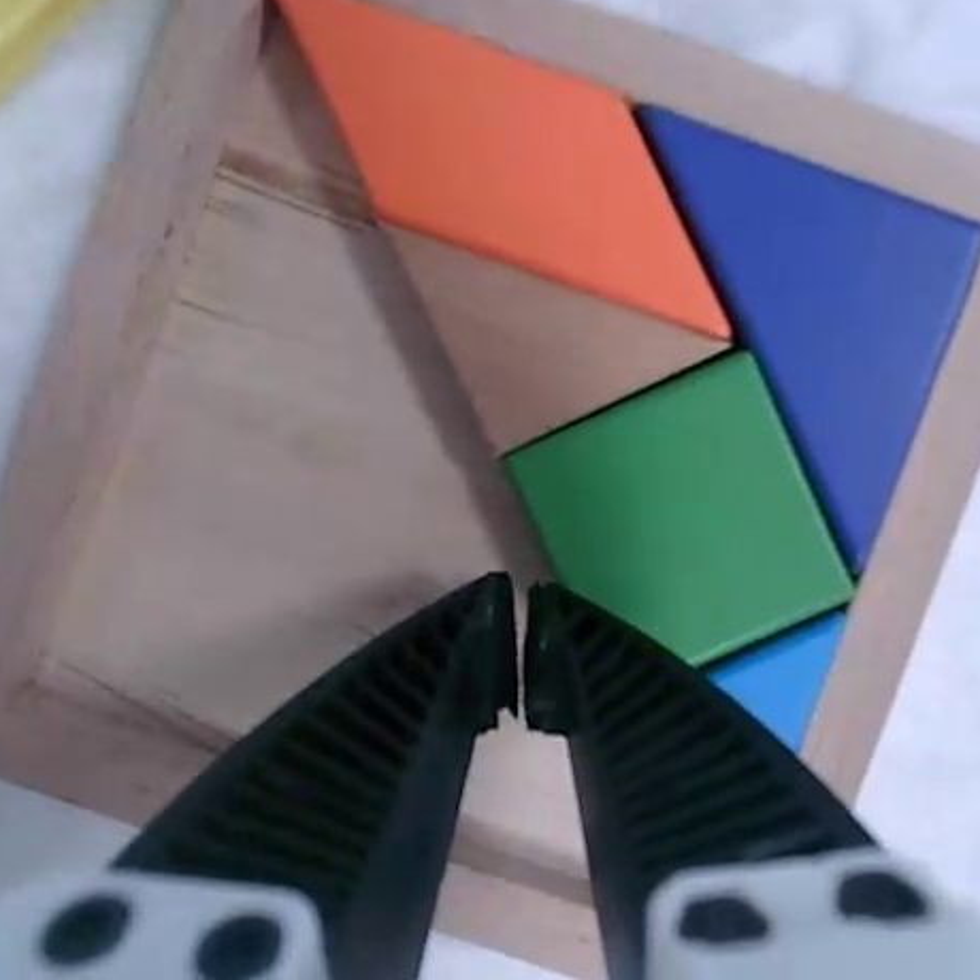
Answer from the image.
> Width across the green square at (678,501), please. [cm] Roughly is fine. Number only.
3
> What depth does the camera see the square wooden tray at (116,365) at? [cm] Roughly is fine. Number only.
13
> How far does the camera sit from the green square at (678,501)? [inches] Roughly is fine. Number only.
5
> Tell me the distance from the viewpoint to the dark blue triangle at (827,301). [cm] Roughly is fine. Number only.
12
